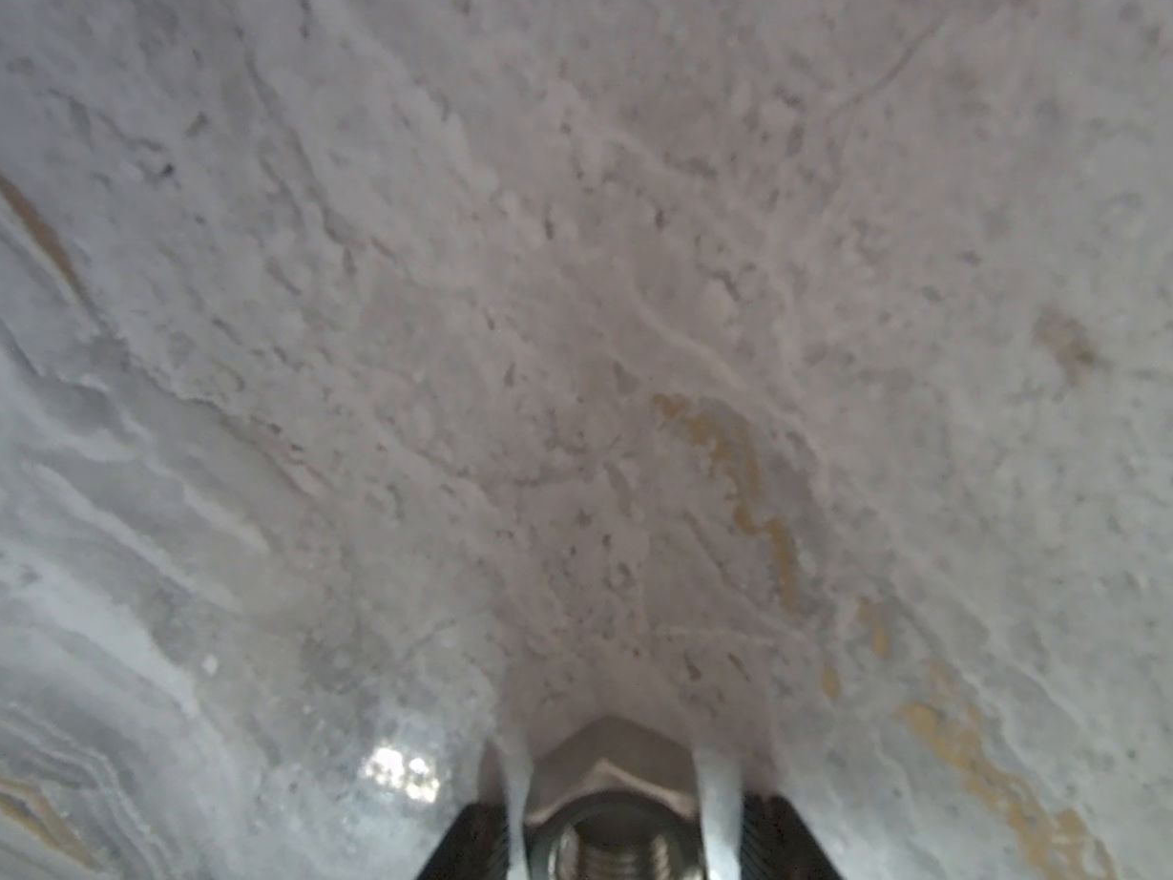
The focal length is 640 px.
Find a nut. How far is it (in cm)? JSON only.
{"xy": [611, 805], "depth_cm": 8.8}
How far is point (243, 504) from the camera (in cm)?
8.7
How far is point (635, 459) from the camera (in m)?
0.085
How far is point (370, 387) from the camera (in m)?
0.084
